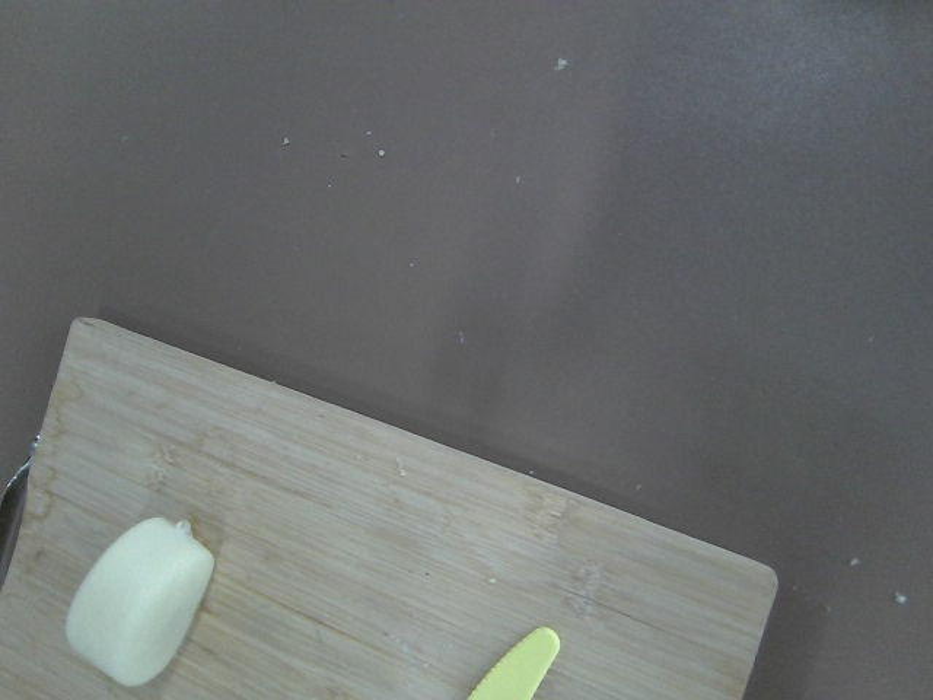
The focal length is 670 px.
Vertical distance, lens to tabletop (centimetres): 28.4
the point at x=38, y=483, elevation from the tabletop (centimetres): 1.9
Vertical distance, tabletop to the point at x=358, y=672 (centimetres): 1.8
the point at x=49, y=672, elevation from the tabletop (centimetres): 2.0
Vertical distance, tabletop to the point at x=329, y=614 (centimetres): 1.9
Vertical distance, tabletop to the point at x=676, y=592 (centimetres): 1.5
